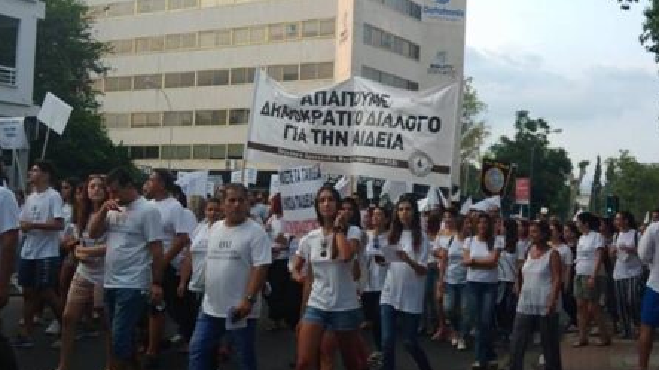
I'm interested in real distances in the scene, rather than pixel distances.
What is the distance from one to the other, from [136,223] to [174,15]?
58133mm

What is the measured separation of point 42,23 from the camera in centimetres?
4639

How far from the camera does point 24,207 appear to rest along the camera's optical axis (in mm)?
10891

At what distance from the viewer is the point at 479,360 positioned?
431 inches

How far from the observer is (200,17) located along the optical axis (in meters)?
63.4

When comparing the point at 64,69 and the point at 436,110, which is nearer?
the point at 436,110

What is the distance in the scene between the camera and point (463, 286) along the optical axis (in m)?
12.7

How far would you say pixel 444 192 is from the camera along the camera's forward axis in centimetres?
2533

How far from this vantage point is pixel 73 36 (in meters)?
47.2

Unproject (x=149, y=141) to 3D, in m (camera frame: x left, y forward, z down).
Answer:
(11.91, 66.00, -2.86)

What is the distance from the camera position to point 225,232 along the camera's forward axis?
751 centimetres

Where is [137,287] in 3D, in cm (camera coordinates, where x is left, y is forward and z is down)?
(153, 795, 82)

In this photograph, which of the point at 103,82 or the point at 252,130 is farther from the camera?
the point at 103,82

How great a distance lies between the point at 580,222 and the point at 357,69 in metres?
43.2

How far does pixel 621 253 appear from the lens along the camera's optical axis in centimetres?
1405

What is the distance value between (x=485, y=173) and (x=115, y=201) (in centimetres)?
1247

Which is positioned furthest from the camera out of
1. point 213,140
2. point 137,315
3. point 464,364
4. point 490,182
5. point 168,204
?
point 213,140

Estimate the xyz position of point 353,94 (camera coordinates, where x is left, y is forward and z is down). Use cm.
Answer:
(-32, 1316, -121)

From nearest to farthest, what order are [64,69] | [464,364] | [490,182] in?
[464,364] → [490,182] → [64,69]

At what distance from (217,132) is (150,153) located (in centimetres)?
591

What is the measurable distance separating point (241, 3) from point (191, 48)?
4680mm

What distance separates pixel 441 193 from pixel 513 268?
821 cm

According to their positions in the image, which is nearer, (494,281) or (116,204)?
(116,204)
